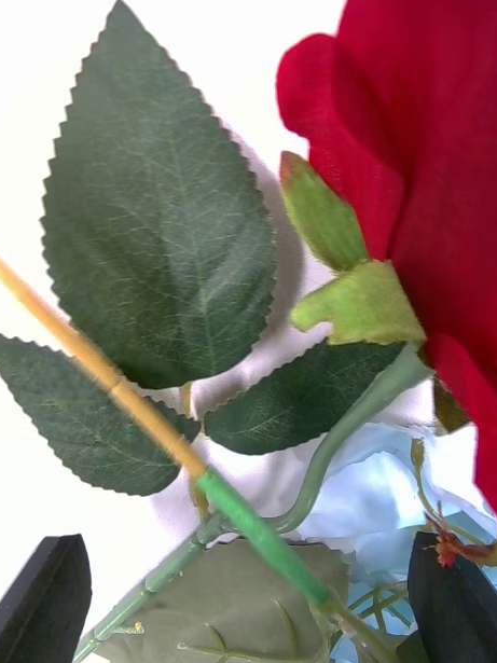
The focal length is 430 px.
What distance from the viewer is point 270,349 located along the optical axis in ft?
0.347

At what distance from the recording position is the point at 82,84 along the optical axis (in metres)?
0.080

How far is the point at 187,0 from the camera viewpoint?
77mm

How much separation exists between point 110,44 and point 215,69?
0.065 ft

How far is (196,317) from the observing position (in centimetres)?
9.0

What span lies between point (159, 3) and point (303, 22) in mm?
27

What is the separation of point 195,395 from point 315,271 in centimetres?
4.4

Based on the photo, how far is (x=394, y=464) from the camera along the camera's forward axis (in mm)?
112

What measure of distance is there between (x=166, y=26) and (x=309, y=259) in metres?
0.053

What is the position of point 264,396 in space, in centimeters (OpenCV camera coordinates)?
(0.4, 1.5, 10.1)

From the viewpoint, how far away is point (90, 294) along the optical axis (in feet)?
0.274

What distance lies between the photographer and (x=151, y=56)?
0.079 metres

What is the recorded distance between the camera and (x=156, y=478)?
0.103 metres

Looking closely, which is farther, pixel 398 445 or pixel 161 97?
pixel 398 445

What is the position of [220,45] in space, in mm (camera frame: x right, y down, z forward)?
(-5, -54, 80)

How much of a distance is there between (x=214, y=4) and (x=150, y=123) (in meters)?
0.024

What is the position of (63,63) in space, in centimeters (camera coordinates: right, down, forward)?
(-3.6, -5.2, 8.0)

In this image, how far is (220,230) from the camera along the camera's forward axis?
85mm

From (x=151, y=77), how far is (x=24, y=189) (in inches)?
1.41

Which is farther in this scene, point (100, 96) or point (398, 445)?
point (398, 445)
